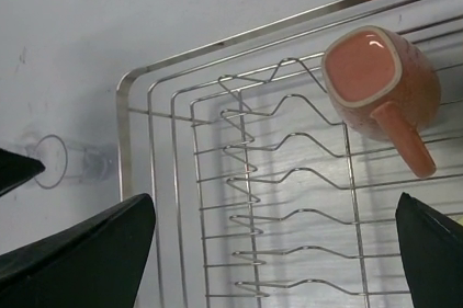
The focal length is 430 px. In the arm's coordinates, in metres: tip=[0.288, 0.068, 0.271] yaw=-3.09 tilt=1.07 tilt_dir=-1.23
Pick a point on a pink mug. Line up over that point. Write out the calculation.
Pink mug: at (383, 86)
Where the gripper would land: (421, 204)
Error right in the image: about 0.004 m
Error up in the image: about 0.074 m
Image right, in the arm's axes = (cos(yaw), sin(yaw)) = (cos(-3.09), sin(-3.09)) = (-0.999, -0.052)
Image up, in the arm's axes = (-sin(yaw), cos(yaw)) = (0.052, -0.999)
Move = error right * image right + error up * image up = 0.004 * (-0.999, -0.052) + 0.074 * (0.052, -0.999) = (0.000, -0.074) m
Target = tip + move = (0.288, 0.068) + (0.000, -0.074) = (0.288, -0.006) m
Length of the move = sqrt(0.000^2 + (-0.074)^2) = 0.074 m
Already lined up (within 0.02 m)? 0.074 >= 0.02, so no
